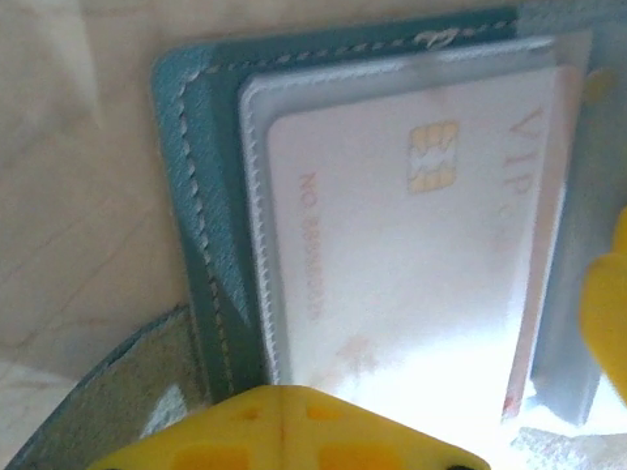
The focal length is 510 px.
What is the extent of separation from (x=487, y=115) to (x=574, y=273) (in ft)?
0.144

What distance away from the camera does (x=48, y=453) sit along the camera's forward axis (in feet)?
0.231

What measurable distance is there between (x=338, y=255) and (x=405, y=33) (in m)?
0.036

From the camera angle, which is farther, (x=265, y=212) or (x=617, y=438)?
(x=617, y=438)

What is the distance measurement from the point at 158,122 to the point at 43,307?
0.110ft

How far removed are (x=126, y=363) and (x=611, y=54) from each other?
9.7cm

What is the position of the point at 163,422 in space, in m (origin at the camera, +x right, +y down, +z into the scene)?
(-0.026, 0.033, 0.089)

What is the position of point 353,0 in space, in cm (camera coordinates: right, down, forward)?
(0.6, -3.4, 7.4)

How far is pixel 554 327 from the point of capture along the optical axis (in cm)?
11.5

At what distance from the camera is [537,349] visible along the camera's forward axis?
0.384ft

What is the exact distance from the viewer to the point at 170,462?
6.6cm

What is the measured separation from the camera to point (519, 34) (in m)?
0.083

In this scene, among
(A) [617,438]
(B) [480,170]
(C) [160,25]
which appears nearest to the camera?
(C) [160,25]

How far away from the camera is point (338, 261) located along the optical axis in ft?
0.282

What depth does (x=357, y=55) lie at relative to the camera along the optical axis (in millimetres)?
74

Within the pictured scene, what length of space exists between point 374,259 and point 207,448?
0.131 ft

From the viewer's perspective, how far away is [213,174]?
2.88 inches

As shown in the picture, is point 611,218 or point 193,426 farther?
point 611,218

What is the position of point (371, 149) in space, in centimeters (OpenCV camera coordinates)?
(0.9, -1.3, 7.9)

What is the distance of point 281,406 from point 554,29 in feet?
0.247

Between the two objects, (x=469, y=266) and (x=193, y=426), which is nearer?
(x=193, y=426)

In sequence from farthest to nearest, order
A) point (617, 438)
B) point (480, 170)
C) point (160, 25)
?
point (617, 438)
point (480, 170)
point (160, 25)

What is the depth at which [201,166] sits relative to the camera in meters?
0.072
